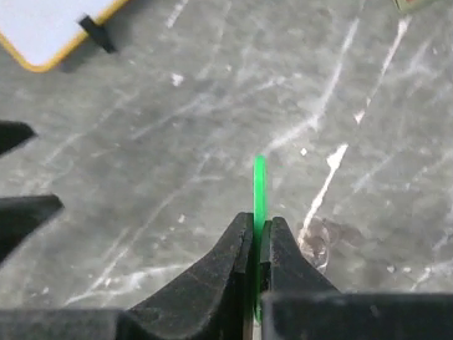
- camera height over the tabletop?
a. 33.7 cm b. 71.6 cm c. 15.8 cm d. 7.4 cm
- a
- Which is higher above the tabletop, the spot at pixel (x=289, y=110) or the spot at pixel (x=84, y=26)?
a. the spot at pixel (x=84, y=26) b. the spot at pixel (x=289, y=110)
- a
